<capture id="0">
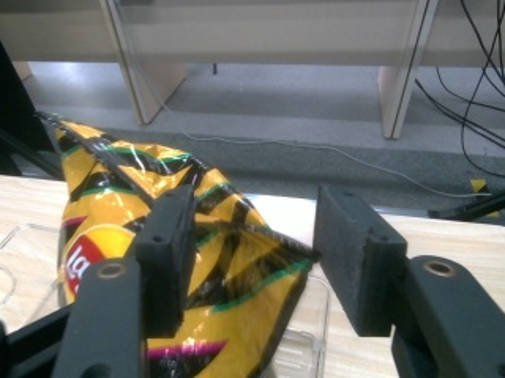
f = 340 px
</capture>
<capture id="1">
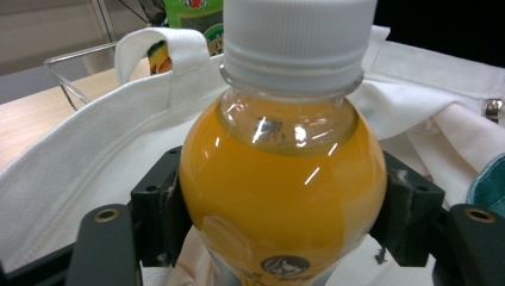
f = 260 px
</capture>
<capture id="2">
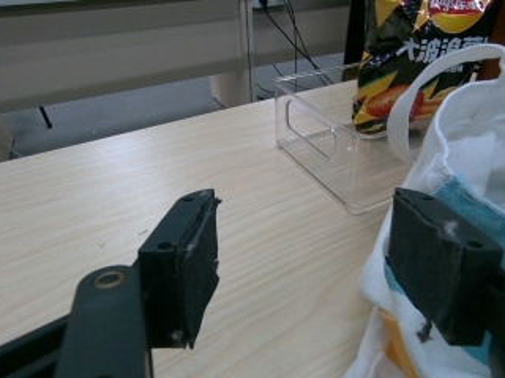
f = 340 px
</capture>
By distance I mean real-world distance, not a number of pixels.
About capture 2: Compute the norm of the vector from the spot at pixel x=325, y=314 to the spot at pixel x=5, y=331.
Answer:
Approximately 0.7 feet
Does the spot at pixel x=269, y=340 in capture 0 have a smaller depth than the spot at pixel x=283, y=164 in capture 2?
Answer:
Yes
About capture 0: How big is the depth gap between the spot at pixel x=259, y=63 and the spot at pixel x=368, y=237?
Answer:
Approximately 4.4 feet
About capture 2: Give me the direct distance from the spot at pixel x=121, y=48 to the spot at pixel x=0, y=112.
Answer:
Approximately 1.6 feet
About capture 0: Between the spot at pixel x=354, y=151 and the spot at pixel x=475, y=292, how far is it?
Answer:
Approximately 4.9 feet
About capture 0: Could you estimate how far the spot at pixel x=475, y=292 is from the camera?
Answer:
Approximately 0.2 feet
